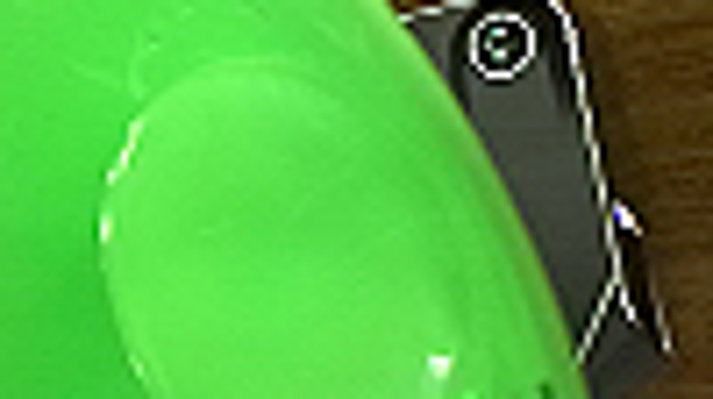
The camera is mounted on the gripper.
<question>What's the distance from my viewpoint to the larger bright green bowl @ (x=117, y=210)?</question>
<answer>193 millimetres</answer>
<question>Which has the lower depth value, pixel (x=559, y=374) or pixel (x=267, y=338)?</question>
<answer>Pixel (x=559, y=374)</answer>
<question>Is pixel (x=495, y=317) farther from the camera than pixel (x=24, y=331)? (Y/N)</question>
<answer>N</answer>
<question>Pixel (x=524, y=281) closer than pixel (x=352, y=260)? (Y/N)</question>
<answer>Y</answer>
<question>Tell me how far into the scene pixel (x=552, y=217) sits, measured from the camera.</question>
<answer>535 millimetres</answer>
